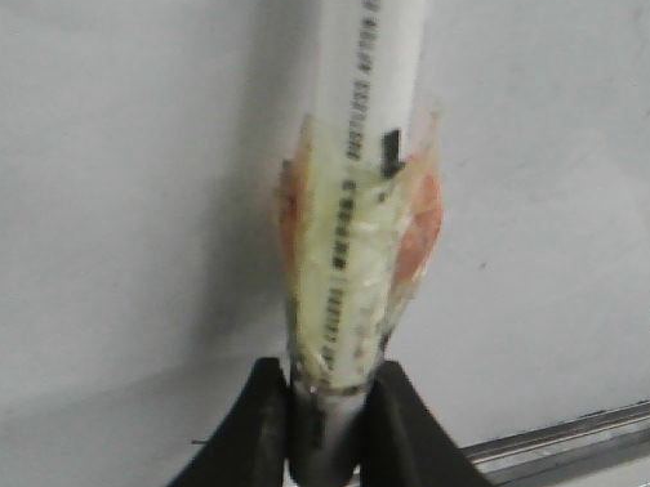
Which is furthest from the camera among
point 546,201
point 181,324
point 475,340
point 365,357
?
point 475,340

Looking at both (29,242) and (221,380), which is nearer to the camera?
(29,242)

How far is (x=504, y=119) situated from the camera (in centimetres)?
12.5

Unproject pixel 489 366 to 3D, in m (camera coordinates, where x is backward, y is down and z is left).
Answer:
(-0.176, 0.034, -0.045)

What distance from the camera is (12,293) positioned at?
0.337 ft

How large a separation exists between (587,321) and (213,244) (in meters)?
0.123

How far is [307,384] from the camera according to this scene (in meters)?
0.100

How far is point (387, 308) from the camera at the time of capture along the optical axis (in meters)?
0.098

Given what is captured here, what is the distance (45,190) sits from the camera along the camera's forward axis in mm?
94

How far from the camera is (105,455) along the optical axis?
0.133 m

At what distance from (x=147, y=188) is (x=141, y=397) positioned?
0.048 m

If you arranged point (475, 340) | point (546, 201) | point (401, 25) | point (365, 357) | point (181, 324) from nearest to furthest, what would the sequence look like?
point (401, 25), point (365, 357), point (181, 324), point (546, 201), point (475, 340)

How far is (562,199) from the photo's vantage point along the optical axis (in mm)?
148

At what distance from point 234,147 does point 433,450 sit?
5.5 cm

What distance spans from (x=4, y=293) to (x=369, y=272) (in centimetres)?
5.8

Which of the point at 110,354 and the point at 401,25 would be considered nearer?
the point at 401,25

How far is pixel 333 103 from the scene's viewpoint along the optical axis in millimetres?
80

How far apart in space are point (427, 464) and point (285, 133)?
0.181 feet

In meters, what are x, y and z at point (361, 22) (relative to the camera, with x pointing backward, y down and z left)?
(-0.075, -0.026, -0.004)

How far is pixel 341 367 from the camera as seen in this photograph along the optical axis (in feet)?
0.319

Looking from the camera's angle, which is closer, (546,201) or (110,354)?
(110,354)

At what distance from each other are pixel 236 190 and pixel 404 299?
3.4 centimetres

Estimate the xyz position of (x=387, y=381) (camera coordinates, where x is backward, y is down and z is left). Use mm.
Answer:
(-103, 22, -10)
